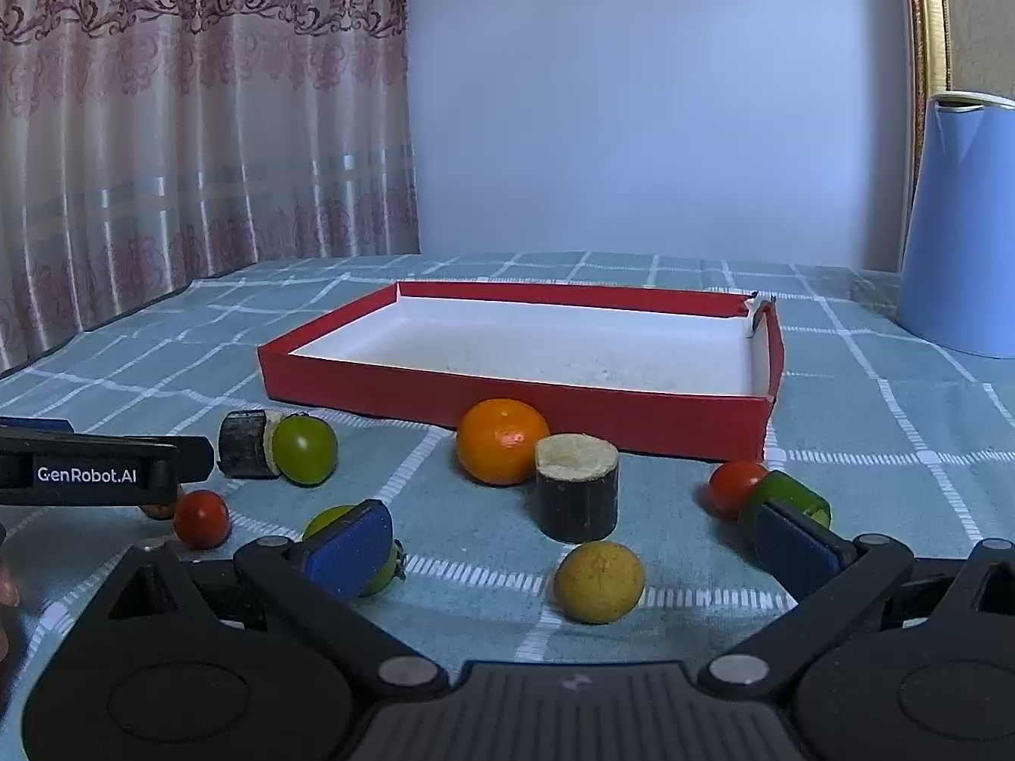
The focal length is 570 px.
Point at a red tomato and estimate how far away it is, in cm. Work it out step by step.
Position in the image: (736, 486)
Endpoints: (715, 509), (747, 462)
Span in pixels = sqrt((747 - 715)^2 + (509 - 462)^2) = 57 px
Actual span: about 2.4 cm
Depth = focal length * actual span / span in pixels = 570 * 2.4 / 57 = 24.0 cm
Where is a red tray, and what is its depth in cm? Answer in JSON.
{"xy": [568, 351], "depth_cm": 40.4}
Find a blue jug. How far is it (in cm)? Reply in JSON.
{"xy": [973, 234], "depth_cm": 38.1}
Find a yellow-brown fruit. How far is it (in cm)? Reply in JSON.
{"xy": [598, 581], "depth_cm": 17.2}
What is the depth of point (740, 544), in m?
0.213
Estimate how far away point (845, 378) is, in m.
0.361
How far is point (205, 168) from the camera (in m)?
0.953
